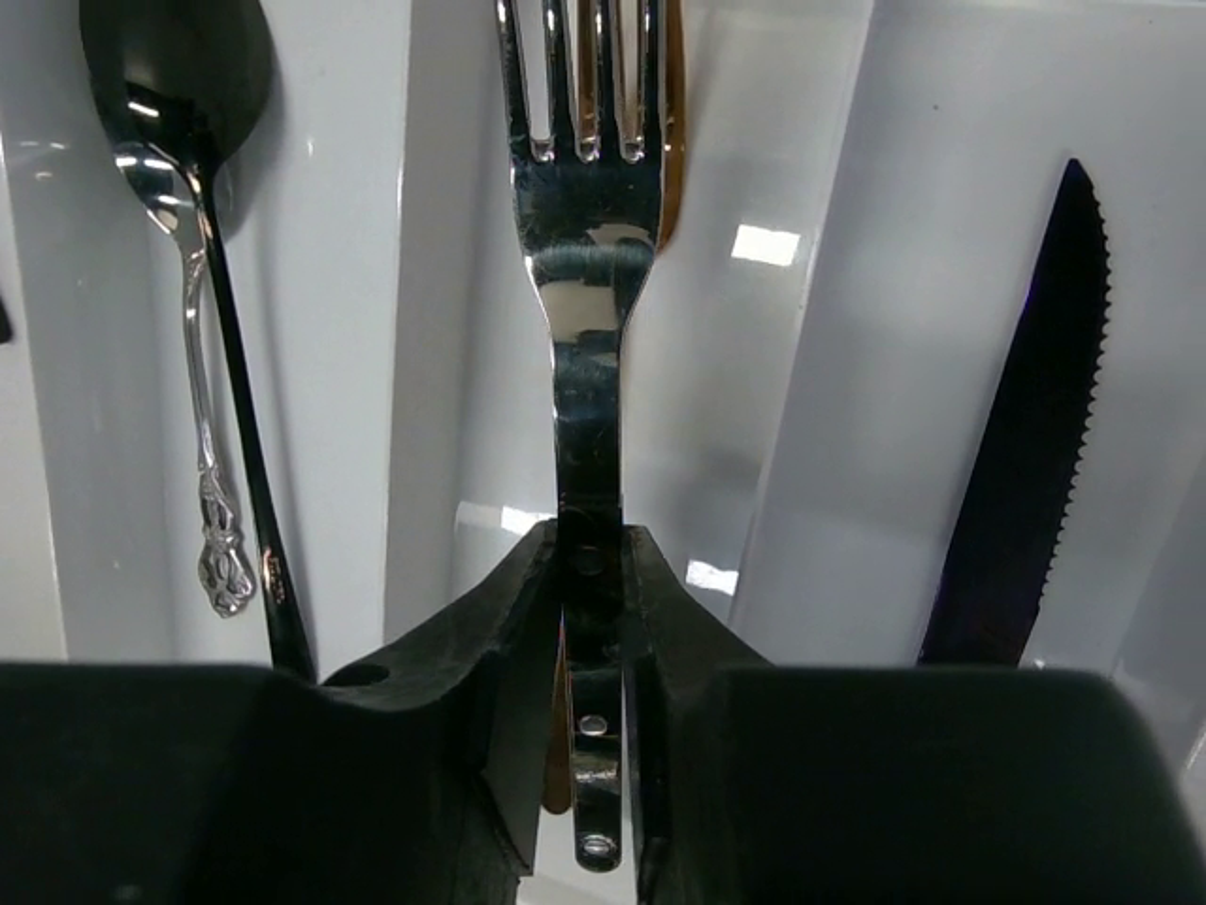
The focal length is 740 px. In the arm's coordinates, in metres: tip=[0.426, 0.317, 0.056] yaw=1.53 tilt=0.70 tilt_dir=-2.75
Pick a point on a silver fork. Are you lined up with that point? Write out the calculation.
Silver fork: pixel (585, 283)
Where the gripper would land, going straight down: (644, 491)
Offset right in the image: about 0.008 m (measured in the arm's xy plane; from this camera angle, the point appears left of the landing spot)
Offset up in the image: about 0.052 m
Image right, in the arm's axes = (cos(yaw), sin(yaw)) = (cos(1.53), sin(1.53)) = (0.041, 0.999)
Image up, in the arm's axes = (-sin(yaw), cos(yaw)) = (-0.999, 0.041)
Move = offset right * image right + offset up * image up = 0.008 * (0.041, 0.999) + 0.052 * (-0.999, 0.041) = (-0.052, 0.010) m
New position = tip + move = (0.426, 0.317) + (-0.052, 0.010) = (0.374, 0.327) m
Length of the move = sqrt((-0.052)^2 + 0.010^2) = 0.053 m
Lined up (within 0.02 m)? 0.053 >= 0.02, so no
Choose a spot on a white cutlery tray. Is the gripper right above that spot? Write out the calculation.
White cutlery tray: pixel (830, 378)
Where the gripper would land, going straight down: (644, 491)
Offset right in the image: about 0.042 m
Offset up in the image: about 0.031 m
Image right, in the arm's axes = (cos(yaw), sin(yaw)) = (cos(1.53), sin(1.53)) = (0.041, 0.999)
Image up, in the arm's axes = (-sin(yaw), cos(yaw)) = (-0.999, 0.041)
Move = offset right * image right + offset up * image up = 0.042 * (0.041, 0.999) + 0.031 * (-0.999, 0.041) = (-0.029, 0.043) m
New position = tip + move = (0.426, 0.317) + (-0.029, 0.043) = (0.397, 0.360) m
Length of the move = sqrt((-0.029)^2 + 0.043^2) = 0.052 m
Lined up (within 0.02 m)? 0.052 >= 0.02, so no
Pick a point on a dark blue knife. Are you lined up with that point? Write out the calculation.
Dark blue knife: pixel (1029, 472)
Where the gripper would land, going straight down: (644, 491)
Offset right in the image: about 0.084 m
Offset up in the image: about 0.013 m
Image right, in the arm's axes = (cos(yaw), sin(yaw)) = (cos(1.53), sin(1.53)) = (0.041, 0.999)
Image up, in the arm's axes = (-sin(yaw), cos(yaw)) = (-0.999, 0.041)
Move = offset right * image right + offset up * image up = 0.084 * (0.041, 0.999) + 0.013 * (-0.999, 0.041) = (-0.010, 0.084) m
New position = tip + move = (0.426, 0.317) + (-0.010, 0.084) = (0.416, 0.401) m
Length of the move = sqrt((-0.010)^2 + 0.084^2) = 0.085 m
Lined up (within 0.02 m)? 0.085 >= 0.02, so no
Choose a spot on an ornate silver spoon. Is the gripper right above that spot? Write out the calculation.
Ornate silver spoon: pixel (196, 359)
Where the gripper would land, going straight down: (644, 491)
Offset right in the image: about -0.132 m
Offset up in the image: about 0.028 m
Image right, in the arm's axes = (cos(yaw), sin(yaw)) = (cos(1.53), sin(1.53)) = (0.041, 0.999)
Image up, in the arm's axes = (-sin(yaw), cos(yaw)) = (-0.999, 0.041)
Move = offset right * image right + offset up * image up = -0.132 * (0.041, 0.999) + 0.028 * (-0.999, 0.041) = (-0.033, -0.131) m
New position = tip + move = (0.426, 0.317) + (-0.033, -0.131) = (0.393, 0.186) m
Length of the move = sqrt((-0.033)^2 + (-0.131)^2) = 0.135 m
Lined up (within 0.02 m)? 0.135 >= 0.02, so no
